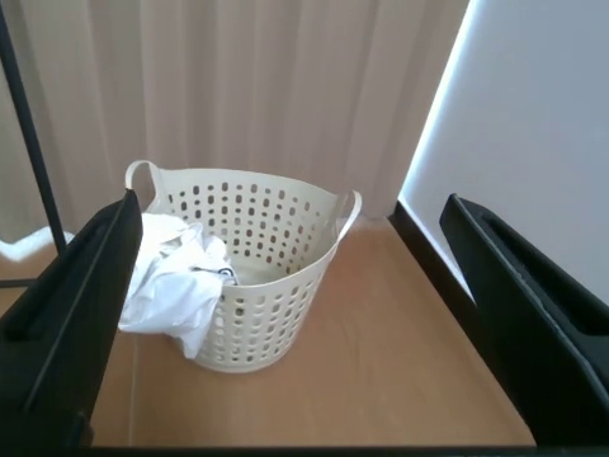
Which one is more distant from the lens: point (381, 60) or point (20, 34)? Point (381, 60) lies farther out.
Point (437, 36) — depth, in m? It's roughly 1.077 metres from the lens.
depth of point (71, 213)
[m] I'd estimate 1.072 metres.
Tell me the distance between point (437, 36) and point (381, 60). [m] 0.152 metres
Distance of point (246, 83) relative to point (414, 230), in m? That's roughly 0.684 metres.
